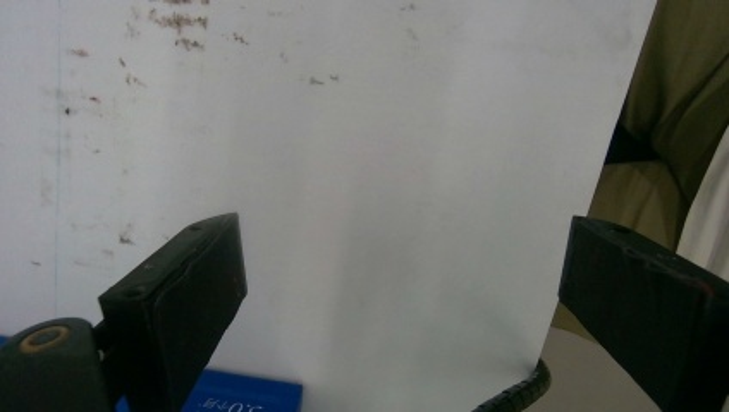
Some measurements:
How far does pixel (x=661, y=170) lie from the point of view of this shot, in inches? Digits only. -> 13
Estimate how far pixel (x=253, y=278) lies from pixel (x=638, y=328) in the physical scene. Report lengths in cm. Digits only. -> 19
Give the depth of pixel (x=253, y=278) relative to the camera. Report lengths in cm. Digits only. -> 22
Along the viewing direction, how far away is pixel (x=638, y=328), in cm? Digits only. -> 7
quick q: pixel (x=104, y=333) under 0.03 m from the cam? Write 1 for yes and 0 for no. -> 0
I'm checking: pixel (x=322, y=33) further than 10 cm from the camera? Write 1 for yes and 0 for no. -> 1
